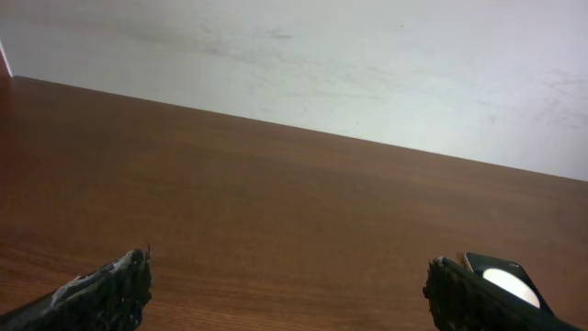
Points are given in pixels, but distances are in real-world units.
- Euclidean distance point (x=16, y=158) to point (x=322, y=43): 49.0 centimeters
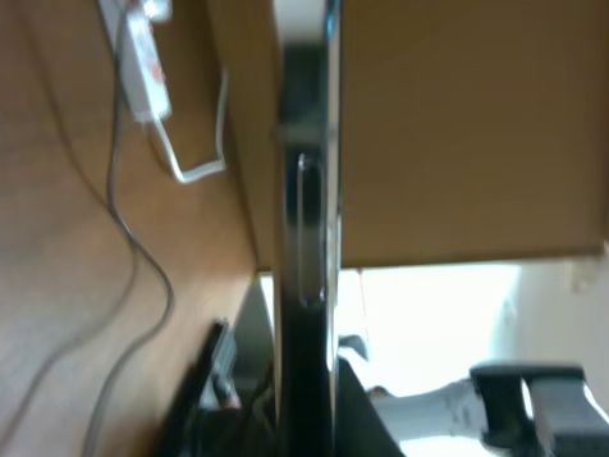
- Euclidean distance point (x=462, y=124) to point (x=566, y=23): 24.5 centimeters
